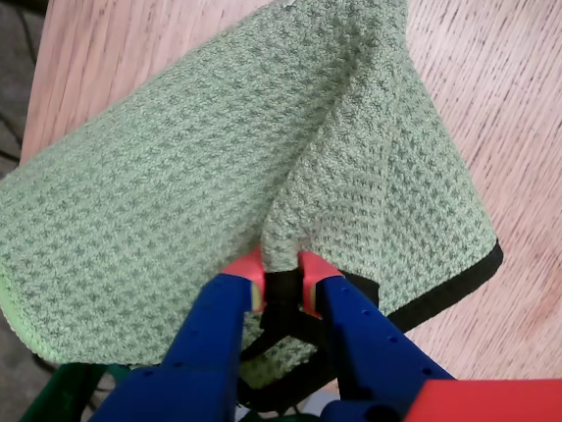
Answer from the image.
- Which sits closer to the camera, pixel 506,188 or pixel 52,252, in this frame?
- The nearer to the camera, of pixel 506,188 and pixel 52,252, is pixel 52,252.
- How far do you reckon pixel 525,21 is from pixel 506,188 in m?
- The actual distance between pixel 525,21 and pixel 506,188 is close to 0.063 m.
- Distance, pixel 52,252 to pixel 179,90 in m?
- The real-world distance between pixel 52,252 and pixel 179,90 is approximately 0.063 m.
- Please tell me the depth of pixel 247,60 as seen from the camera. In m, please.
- Pixel 247,60 sits 0.195 m from the camera.
